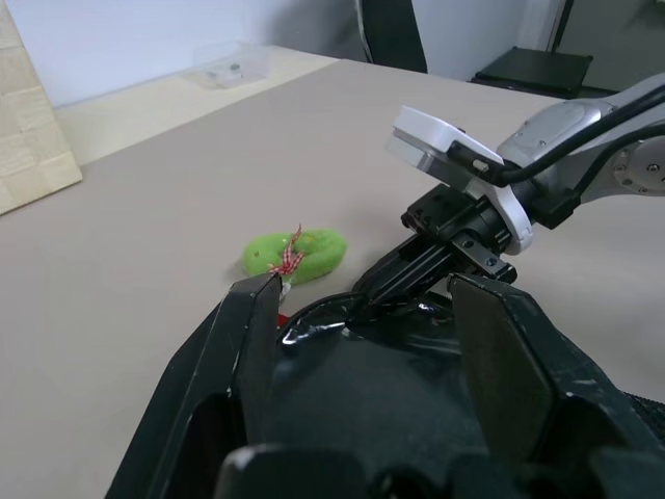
From where the picture was taken, point column 431, row 129 is about 22 centimeters away.
The green plush charm at column 296, row 253 lies at roughly 31 centimeters from the camera.
Point column 142, row 136 lies at roughly 54 centimeters from the camera.
